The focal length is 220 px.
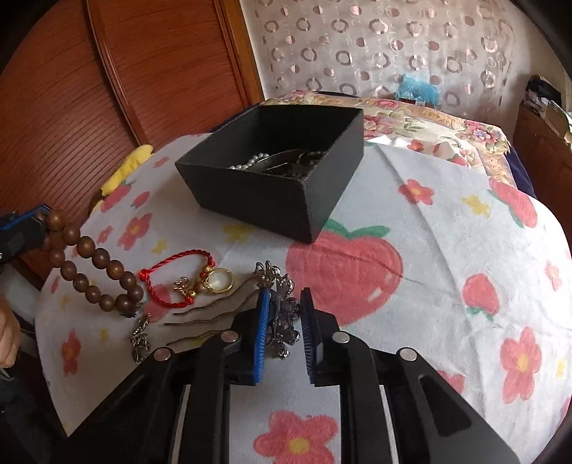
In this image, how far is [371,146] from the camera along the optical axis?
0.224 m

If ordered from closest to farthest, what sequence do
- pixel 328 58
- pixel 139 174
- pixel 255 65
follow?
pixel 139 174 < pixel 328 58 < pixel 255 65

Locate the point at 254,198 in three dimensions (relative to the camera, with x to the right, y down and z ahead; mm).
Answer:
(-20, -28, 145)

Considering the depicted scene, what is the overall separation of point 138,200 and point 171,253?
0.148 metres

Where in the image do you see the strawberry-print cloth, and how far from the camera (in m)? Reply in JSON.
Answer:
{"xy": [447, 257], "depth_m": 0.125}

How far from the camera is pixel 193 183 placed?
0.177 m

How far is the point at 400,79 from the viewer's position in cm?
125.4

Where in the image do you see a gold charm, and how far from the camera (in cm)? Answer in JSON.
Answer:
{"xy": [186, 282], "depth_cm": 15.3}

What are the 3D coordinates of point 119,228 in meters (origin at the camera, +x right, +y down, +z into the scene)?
(-0.216, -0.016, 0.228)

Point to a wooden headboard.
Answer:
(107, 89)

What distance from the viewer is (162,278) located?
0.162 metres

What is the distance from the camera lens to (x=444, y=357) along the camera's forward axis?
87 mm

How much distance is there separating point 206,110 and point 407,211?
44.21 inches

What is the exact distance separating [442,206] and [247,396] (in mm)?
201

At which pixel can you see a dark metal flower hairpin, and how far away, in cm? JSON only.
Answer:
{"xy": [282, 314], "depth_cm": 11.8}

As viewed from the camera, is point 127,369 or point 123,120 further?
point 123,120

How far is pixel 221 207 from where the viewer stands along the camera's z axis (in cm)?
18.2

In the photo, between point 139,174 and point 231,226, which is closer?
point 231,226

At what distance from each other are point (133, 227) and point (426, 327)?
29.6 centimetres

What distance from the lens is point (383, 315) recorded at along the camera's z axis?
4.48 inches

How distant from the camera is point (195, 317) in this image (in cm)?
13.5
